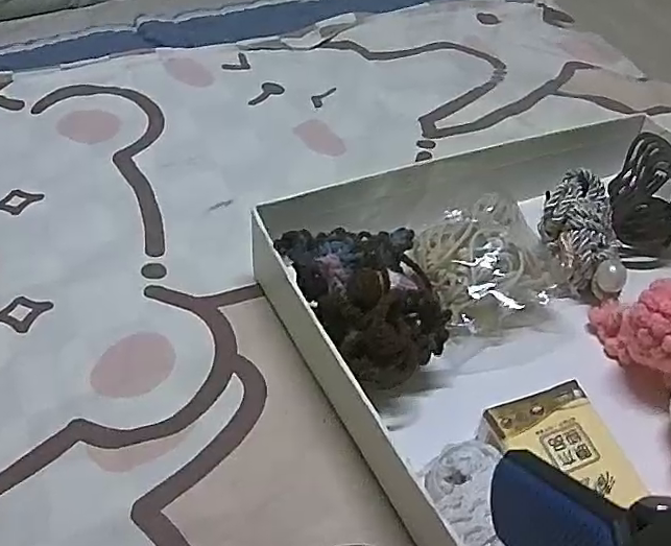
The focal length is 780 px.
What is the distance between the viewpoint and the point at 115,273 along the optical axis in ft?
1.456

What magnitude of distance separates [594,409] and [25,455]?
0.276 m

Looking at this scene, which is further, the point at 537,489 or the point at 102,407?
the point at 102,407

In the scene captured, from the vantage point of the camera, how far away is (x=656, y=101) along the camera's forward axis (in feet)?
2.026

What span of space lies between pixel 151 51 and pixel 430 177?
274 millimetres

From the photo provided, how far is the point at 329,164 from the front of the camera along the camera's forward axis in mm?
543

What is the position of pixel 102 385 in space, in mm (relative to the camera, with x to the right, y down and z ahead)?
(-118, 58, 383)

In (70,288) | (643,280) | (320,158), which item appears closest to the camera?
(70,288)

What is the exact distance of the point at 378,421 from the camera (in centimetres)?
32.7

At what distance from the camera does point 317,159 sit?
547 mm

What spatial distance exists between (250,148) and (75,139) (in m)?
0.126

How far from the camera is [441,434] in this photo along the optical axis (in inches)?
14.94

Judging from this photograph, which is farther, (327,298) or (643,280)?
(643,280)

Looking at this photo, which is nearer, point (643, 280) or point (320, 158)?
point (643, 280)

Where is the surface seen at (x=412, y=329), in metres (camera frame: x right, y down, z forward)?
(0.038, 0.027, 0.380)

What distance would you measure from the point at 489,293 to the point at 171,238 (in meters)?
0.194

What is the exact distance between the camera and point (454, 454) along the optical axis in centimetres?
32.4

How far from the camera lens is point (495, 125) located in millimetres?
596

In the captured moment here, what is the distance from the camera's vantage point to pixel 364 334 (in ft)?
1.200

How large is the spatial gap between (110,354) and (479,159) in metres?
0.257

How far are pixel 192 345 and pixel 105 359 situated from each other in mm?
47

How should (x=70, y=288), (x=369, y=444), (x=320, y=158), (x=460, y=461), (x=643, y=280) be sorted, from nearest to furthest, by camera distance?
(x=460, y=461) → (x=369, y=444) → (x=70, y=288) → (x=643, y=280) → (x=320, y=158)

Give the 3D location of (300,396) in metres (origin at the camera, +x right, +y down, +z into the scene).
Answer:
(-0.018, 0.062, 0.393)
